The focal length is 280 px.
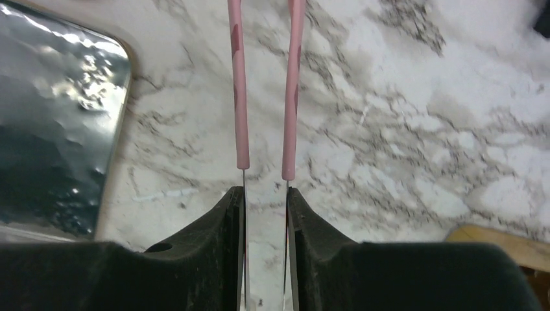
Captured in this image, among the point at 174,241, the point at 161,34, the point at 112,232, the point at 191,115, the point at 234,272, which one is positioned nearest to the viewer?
the point at 174,241

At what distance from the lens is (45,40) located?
0.18 meters

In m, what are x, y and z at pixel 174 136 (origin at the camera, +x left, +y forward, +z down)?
(0.080, 0.219, -0.016)

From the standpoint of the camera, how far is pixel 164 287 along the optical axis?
4.8 centimetres

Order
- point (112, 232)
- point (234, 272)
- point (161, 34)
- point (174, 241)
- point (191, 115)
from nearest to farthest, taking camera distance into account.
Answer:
point (174, 241) < point (234, 272) < point (161, 34) < point (191, 115) < point (112, 232)

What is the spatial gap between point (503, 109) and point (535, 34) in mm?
61

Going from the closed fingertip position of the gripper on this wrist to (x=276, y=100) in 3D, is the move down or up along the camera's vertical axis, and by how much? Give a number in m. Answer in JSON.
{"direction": "up", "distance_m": 0.063}

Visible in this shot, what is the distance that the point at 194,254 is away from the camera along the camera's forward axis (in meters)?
0.06

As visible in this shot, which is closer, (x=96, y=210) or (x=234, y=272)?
(x=234, y=272)

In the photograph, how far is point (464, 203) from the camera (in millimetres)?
278

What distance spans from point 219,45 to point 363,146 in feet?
0.47

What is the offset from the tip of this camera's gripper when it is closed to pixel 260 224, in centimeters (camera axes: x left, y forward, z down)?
(1.0, 10.8, 4.3)

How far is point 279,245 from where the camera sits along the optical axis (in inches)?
10.58

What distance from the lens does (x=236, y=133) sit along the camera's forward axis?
21.2 cm

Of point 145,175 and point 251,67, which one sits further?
point 145,175

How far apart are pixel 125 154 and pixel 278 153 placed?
121mm

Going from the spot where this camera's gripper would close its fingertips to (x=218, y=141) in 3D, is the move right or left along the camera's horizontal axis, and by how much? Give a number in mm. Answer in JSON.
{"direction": "left", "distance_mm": 41}

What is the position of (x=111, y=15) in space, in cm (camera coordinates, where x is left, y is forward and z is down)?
(10.9, 18.5, -9.4)

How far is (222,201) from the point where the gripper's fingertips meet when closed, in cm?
3.5

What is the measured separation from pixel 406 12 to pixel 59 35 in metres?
0.24

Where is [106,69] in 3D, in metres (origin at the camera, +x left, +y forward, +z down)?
(0.118, 0.193, -0.061)

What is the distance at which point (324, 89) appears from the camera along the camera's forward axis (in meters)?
0.22

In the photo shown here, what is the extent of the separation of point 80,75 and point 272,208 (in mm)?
178

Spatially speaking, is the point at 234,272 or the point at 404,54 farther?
the point at 404,54

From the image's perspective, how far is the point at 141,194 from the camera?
0.764 ft

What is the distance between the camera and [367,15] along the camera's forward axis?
0.20 metres

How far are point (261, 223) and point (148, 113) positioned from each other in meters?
0.13
